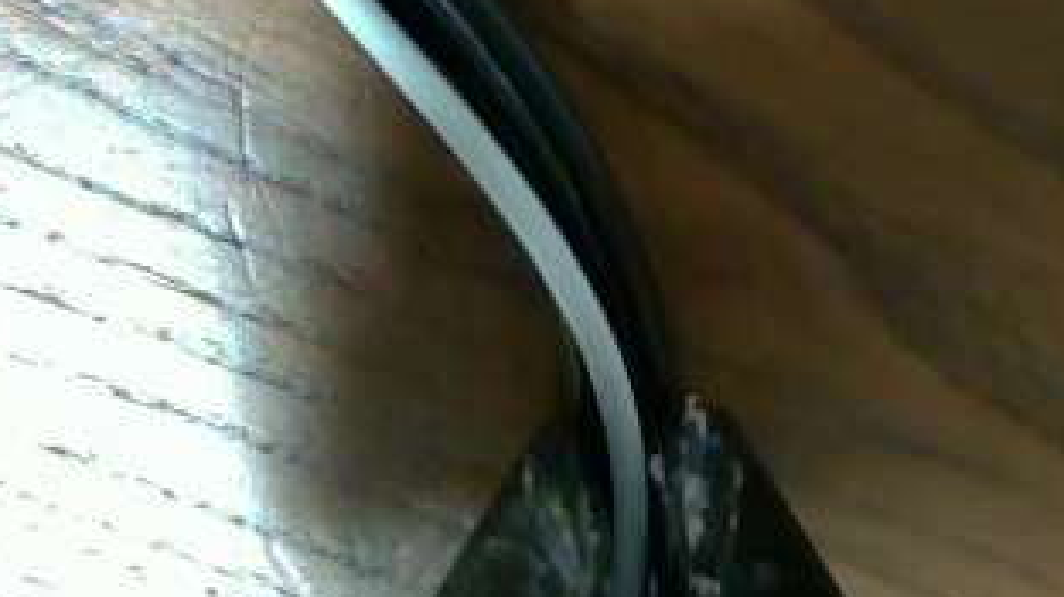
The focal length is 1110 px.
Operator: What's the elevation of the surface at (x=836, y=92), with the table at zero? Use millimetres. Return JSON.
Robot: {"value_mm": 0}
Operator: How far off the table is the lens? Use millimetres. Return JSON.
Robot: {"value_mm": 88}
